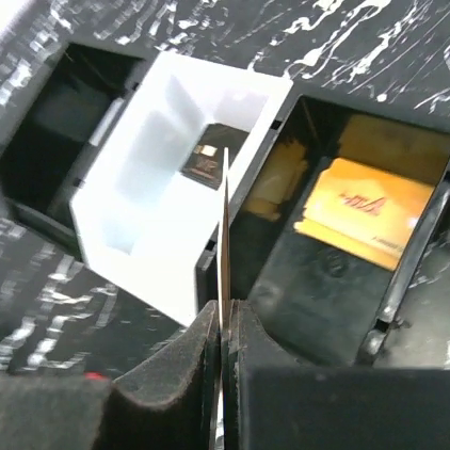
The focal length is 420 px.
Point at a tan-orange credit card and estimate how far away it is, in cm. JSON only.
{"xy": [371, 205], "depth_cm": 30.6}
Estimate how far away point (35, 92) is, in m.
0.37
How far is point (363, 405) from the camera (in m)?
0.03
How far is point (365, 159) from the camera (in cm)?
30.6
